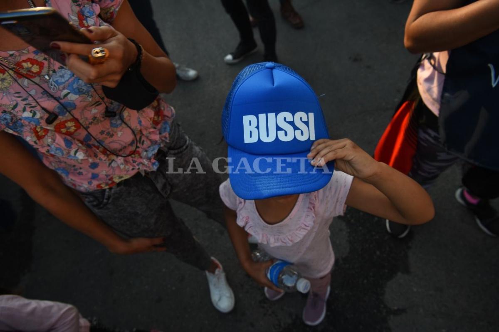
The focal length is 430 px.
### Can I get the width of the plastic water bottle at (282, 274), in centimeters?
About 7.0 centimetres.

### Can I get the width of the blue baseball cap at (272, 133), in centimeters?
About 19.5 centimetres.

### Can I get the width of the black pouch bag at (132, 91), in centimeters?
About 10.9 centimetres.

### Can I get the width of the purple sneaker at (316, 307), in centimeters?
About 6.1 centimetres.

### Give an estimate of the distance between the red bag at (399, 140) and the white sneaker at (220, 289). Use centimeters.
roughly 73.1 centimetres

